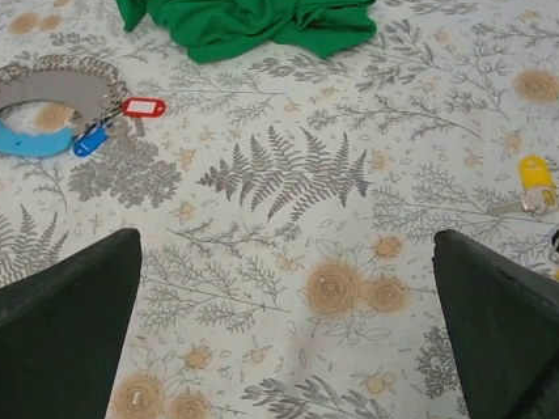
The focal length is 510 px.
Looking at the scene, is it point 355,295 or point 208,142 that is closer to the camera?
point 355,295

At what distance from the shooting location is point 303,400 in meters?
0.37

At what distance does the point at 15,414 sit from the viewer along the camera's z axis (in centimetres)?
8.4

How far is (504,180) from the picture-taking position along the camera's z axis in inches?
16.45

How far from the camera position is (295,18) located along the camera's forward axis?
523mm

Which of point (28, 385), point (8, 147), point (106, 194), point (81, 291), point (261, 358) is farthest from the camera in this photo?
point (8, 147)

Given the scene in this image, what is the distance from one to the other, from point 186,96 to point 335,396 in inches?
12.82

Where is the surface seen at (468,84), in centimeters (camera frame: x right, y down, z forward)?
(17.6, -11.7, 46.8)

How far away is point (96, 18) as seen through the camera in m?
0.62

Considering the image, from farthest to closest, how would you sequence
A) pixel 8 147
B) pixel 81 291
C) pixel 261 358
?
pixel 8 147
pixel 261 358
pixel 81 291

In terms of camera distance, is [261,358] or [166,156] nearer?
[261,358]

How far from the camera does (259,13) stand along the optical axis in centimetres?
51.4

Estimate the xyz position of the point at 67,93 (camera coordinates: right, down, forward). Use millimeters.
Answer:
(-236, -129, 565)

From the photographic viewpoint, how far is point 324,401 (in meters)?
0.37

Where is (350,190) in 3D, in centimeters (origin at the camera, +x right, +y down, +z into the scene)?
(6.1, -1.7, 44.2)

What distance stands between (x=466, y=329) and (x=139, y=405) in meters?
0.33

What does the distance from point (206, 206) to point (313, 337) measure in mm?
152

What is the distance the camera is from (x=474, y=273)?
0.384 feet

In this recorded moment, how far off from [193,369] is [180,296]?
0.06 metres

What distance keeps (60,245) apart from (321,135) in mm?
260

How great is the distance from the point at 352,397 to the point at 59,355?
303mm

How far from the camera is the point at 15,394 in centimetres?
8.4

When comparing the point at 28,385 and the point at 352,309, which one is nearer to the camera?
the point at 28,385
